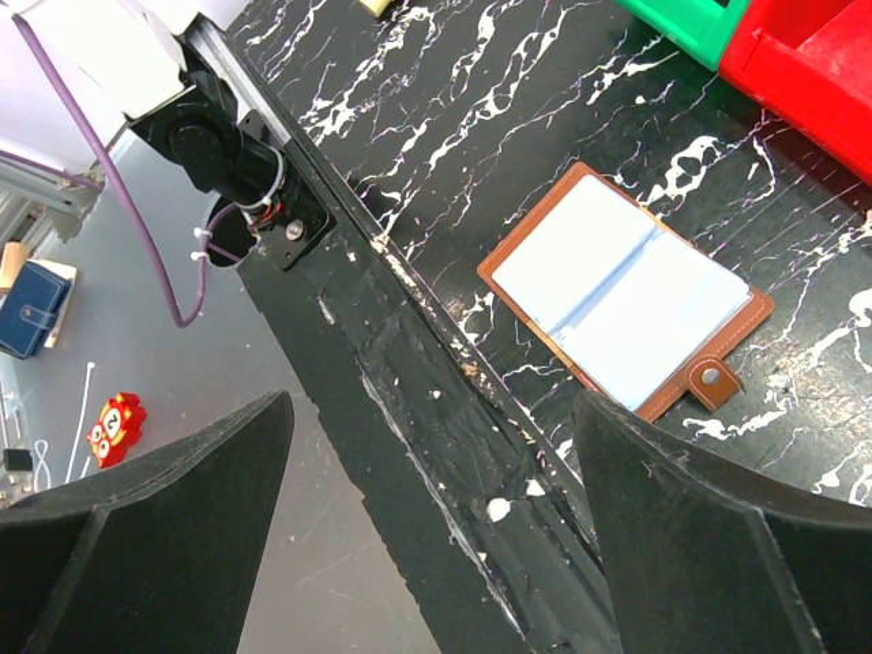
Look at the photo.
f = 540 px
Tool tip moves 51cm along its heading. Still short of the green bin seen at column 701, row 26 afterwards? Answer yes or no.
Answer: No.
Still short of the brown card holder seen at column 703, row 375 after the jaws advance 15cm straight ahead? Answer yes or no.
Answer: No.
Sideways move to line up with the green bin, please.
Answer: Right: 15.6cm.
